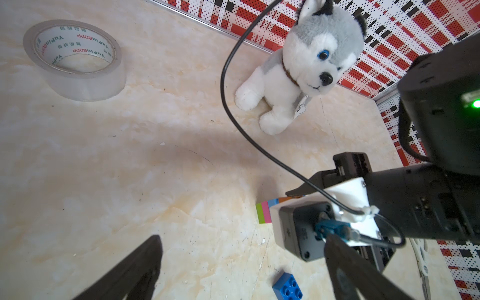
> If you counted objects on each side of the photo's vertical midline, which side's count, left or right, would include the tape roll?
left
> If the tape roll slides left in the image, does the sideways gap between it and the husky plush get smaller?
no
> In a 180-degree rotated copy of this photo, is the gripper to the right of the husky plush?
yes
